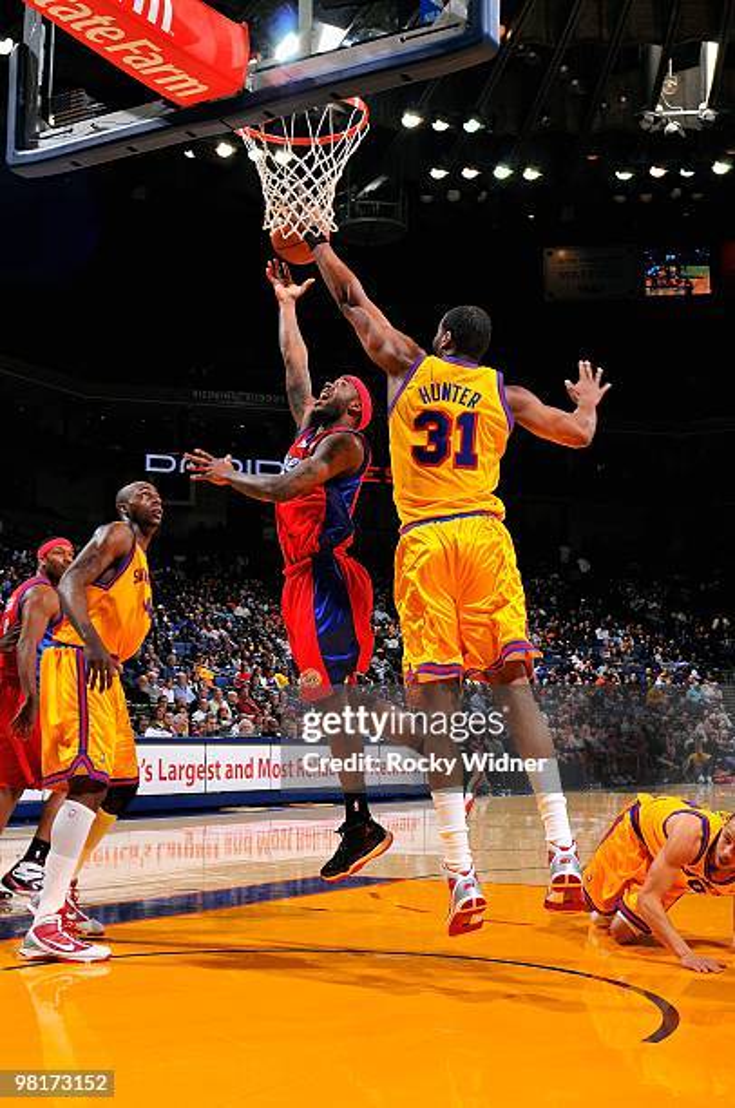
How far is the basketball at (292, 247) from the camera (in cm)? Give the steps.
Opposite edges: (271, 247), (310, 247)
Actual span ~ 19.6 cm
Span in pixels = 310 - 271 = 39 px
Focal length ~ 1250 px
Depth = focal length * actual span / span in pixels = 1250 * 19.6 / 39 = 628.2 cm
